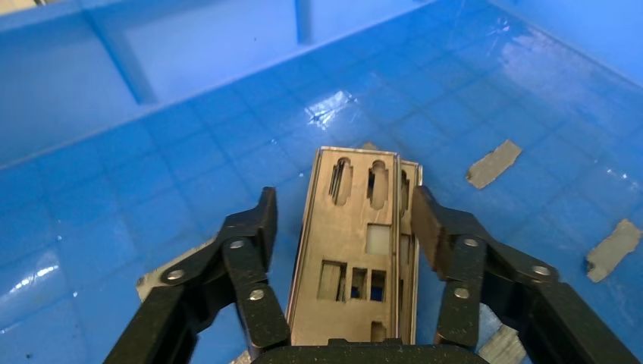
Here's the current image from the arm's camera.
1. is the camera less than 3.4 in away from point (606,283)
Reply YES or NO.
NO
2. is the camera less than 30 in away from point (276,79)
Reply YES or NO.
YES
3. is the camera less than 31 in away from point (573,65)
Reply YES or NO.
YES
